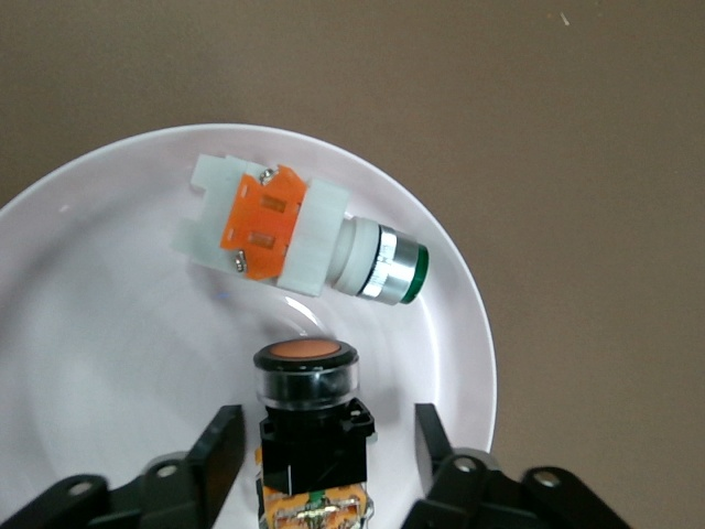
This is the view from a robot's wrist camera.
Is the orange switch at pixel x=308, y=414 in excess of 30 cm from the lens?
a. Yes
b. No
b. No
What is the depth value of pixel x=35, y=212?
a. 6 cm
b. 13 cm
b. 13 cm
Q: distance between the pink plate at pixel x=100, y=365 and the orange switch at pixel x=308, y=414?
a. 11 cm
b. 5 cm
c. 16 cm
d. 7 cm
d. 7 cm
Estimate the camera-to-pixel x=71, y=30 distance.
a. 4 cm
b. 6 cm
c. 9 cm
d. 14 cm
d. 14 cm
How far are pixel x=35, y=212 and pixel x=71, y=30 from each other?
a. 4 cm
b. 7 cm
b. 7 cm
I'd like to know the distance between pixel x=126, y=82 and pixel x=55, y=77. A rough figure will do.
2 cm
